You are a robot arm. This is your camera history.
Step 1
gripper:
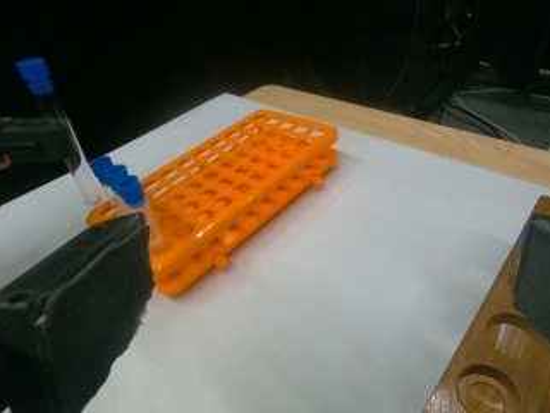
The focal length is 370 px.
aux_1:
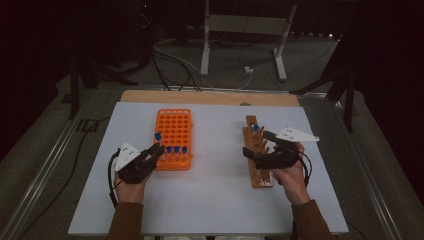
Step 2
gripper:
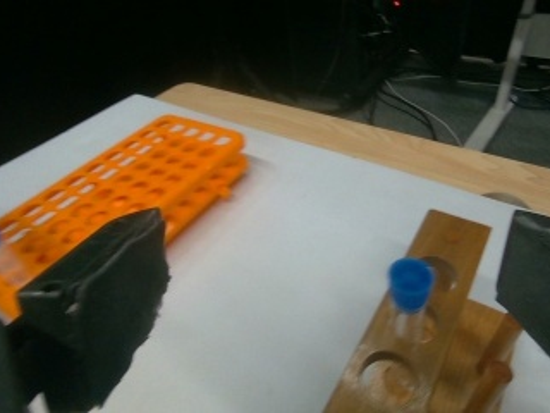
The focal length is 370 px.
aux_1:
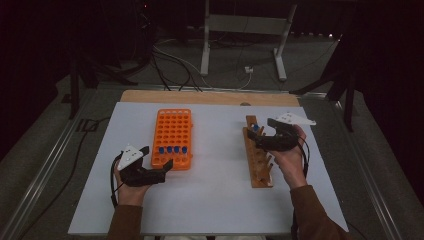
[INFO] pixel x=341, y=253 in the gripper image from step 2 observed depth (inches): 12
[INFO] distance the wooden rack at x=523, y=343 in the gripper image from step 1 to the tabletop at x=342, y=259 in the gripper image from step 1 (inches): 7
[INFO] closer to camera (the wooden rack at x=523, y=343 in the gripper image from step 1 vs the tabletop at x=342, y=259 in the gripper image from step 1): wooden rack
